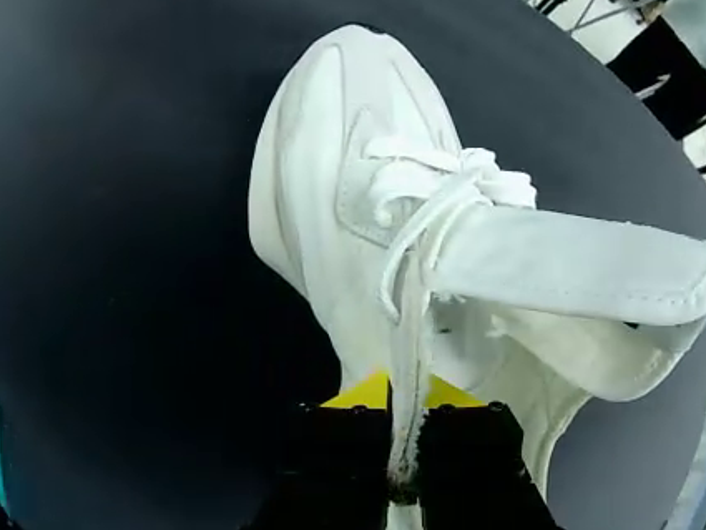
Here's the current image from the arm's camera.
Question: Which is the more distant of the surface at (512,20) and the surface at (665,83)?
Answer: the surface at (665,83)

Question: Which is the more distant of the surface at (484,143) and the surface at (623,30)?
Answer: the surface at (623,30)

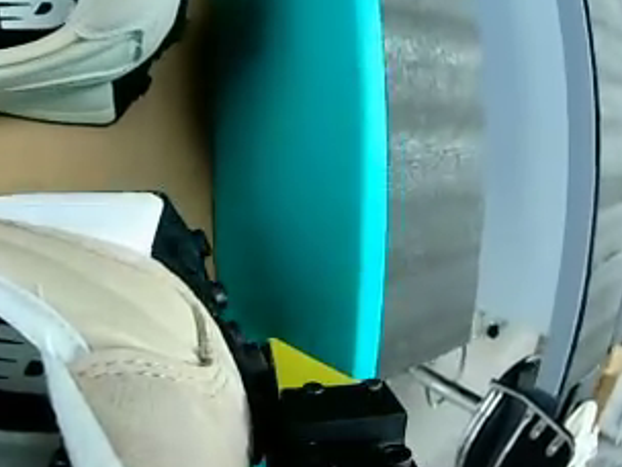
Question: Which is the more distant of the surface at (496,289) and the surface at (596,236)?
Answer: the surface at (496,289)

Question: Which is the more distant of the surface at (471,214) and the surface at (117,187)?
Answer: the surface at (471,214)

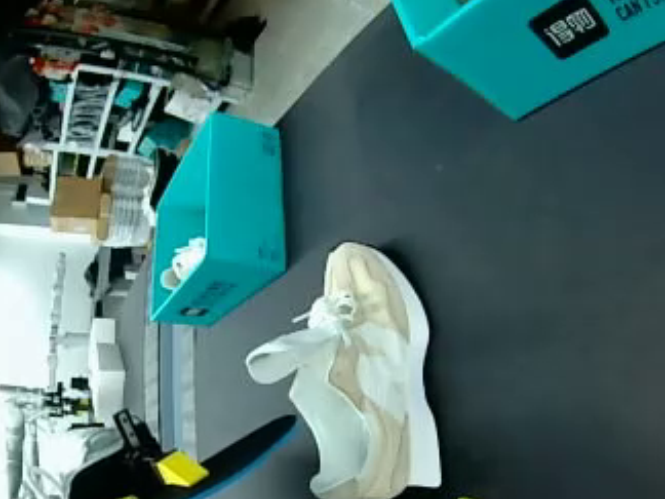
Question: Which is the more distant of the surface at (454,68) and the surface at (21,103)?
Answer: the surface at (21,103)

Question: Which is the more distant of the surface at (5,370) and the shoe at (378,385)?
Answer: the surface at (5,370)

